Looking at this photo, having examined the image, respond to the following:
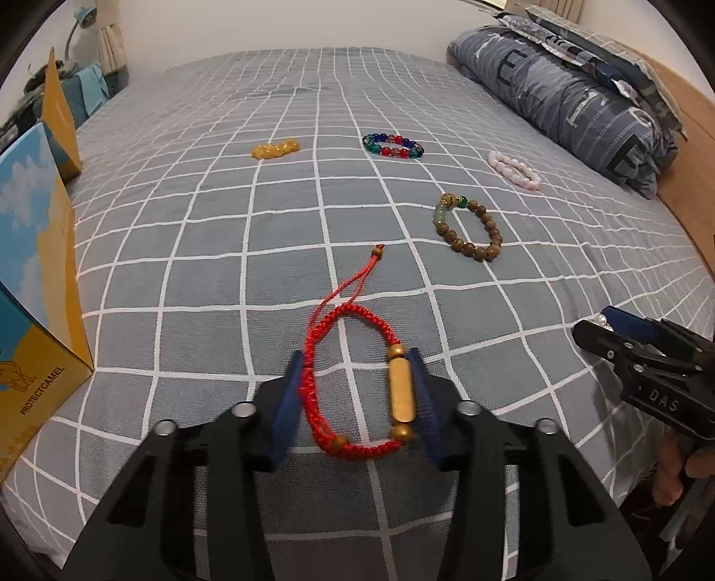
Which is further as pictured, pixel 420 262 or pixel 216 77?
pixel 216 77

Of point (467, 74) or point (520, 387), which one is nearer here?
point (520, 387)

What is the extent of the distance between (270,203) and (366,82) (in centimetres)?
64.3

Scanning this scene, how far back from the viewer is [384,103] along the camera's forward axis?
1.406 ft

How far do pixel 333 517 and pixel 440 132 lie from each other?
0.421 meters

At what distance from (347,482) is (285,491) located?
0.024 metres

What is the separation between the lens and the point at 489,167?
267mm

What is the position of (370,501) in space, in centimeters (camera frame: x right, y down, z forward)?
(0.6, 7.6, 8.0)

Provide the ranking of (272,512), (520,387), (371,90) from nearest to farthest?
1. (272,512)
2. (520,387)
3. (371,90)

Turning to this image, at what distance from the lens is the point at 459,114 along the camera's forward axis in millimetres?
459

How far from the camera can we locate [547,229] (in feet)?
0.673

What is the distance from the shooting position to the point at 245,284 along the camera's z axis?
13.9 cm

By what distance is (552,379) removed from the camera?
0.374ft

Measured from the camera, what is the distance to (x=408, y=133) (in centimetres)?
30.5

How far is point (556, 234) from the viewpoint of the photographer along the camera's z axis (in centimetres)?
20.4

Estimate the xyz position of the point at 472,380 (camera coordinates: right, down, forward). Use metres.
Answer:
(0.053, 0.039, 0.112)

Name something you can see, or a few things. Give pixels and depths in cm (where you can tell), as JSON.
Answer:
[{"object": "rolled blue quilt", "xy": [581, 98]}, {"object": "gold tube bead", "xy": [402, 391], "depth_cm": 10.3}]

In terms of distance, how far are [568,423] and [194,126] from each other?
1.713 feet
